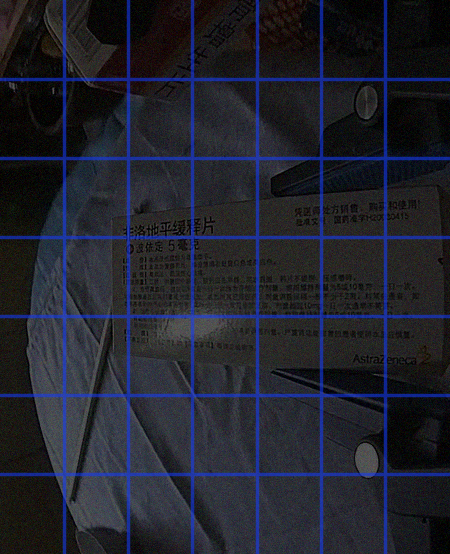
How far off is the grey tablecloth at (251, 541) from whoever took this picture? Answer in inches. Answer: 15.2
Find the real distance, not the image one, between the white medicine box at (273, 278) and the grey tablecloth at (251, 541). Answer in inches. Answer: 14.7
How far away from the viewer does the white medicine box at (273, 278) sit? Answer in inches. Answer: 4.6
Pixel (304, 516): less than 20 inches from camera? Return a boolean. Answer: True
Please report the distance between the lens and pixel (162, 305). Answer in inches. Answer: 5.3
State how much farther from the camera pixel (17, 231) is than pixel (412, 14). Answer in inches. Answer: 58.3
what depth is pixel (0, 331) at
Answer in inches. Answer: 54.9
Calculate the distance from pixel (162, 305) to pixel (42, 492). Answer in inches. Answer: 58.9
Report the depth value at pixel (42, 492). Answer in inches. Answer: 51.4
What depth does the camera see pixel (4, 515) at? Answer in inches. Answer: 47.3
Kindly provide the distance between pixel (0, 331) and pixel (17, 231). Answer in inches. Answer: 15.4
